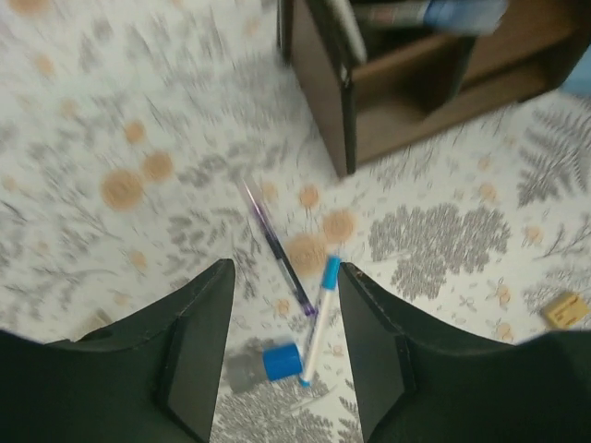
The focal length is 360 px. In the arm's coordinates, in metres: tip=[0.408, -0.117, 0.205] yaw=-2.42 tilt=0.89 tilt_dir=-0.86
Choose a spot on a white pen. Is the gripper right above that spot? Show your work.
White pen: at (317, 339)
Going straight down, the gripper lands at: (284, 245)
Error right in the picture ≈ 0.030 m
Error up in the picture ≈ -0.086 m
Picture right, in the arm's axes = (cos(yaw), sin(yaw)) = (cos(-2.42), sin(-2.42)) = (-0.751, -0.661)
Picture up, in the arm's axes = (-sin(yaw), cos(yaw)) = (0.661, -0.751)
Move = error right * picture right + error up * picture up = 0.030 * (-0.751, -0.661) + (-0.086) * (0.661, -0.751) = (-0.079, 0.045) m
New position = tip + move = (0.408, -0.117) + (-0.079, 0.045) = (0.329, -0.072) m
Length of the move = sqrt((-0.079)^2 + 0.045^2) = 0.091 m
Lined up (within 0.02 m)? 0.091 >= 0.02, so no
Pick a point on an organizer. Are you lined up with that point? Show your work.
Organizer: at (438, 80)
Going straight down, the gripper lands at: (284, 245)
Error right in the picture ≈ 0.106 m
Error up in the picture ≈ 0.119 m
Picture right, in the arm's axes = (cos(yaw), sin(yaw)) = (cos(-2.42), sin(-2.42)) = (-0.751, -0.661)
Picture up, in the arm's axes = (-sin(yaw), cos(yaw)) = (0.661, -0.751)
Move = error right * picture right + error up * picture up = 0.106 * (-0.751, -0.661) + 0.119 * (0.661, -0.751) = (-0.001, -0.159) m
New position = tip + move = (0.408, -0.117) + (-0.001, -0.159) = (0.407, -0.276) m
Length of the move = sqrt((-0.001)^2 + (-0.159)^2) = 0.159 m
Lined up (within 0.02 m)? 0.159 >= 0.02, so no
